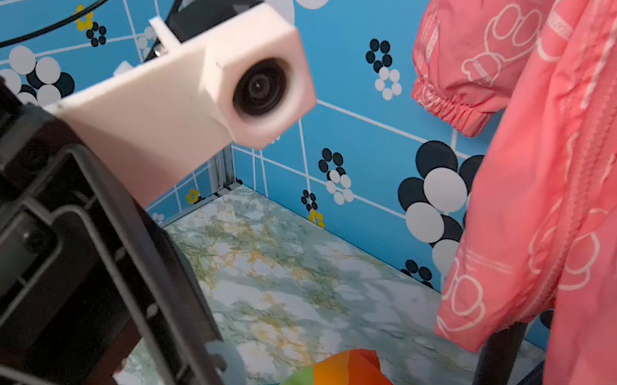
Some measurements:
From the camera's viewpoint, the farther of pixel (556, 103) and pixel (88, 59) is pixel (88, 59).
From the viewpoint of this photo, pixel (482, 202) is 25.7 cm away.
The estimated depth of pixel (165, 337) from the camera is 9.1 cm.
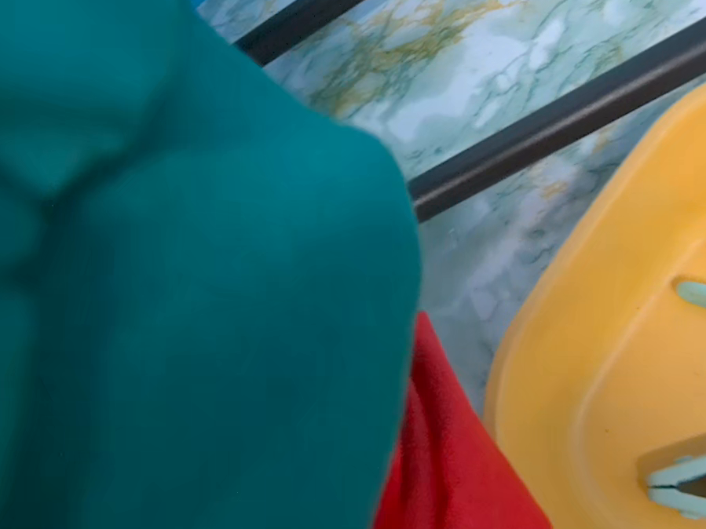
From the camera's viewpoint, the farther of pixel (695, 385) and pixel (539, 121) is pixel (539, 121).
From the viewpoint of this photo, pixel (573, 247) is 15.2 cm away.
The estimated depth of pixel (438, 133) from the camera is 28.7 cm.
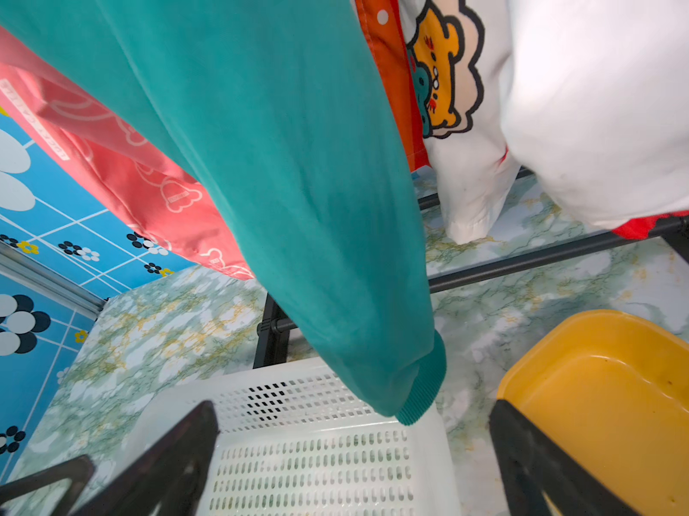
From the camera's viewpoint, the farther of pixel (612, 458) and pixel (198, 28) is pixel (612, 458).
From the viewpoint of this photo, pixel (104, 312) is 70.8 cm away.
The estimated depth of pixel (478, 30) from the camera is 15.5 cm.
